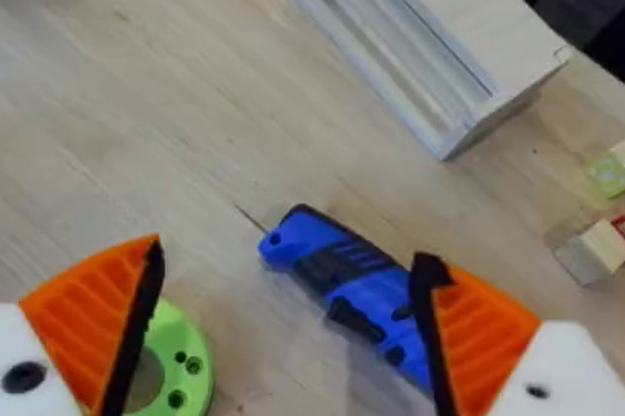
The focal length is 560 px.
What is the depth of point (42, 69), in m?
0.37
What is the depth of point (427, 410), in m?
0.34
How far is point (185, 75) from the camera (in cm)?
39.0
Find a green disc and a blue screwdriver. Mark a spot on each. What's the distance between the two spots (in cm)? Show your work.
Green disc: at (170, 378), depth ≈ 29.3 cm
Blue screwdriver: at (349, 289), depth ≈ 31.4 cm
Difference in the image plane ≈ 10.6 cm
Depth difference = 31.4 - 29.3 = 2.1 cm
Distance = √(difference in the image plane² + depth difference²) = √(10.6² + 2.1²) = 10.8 cm
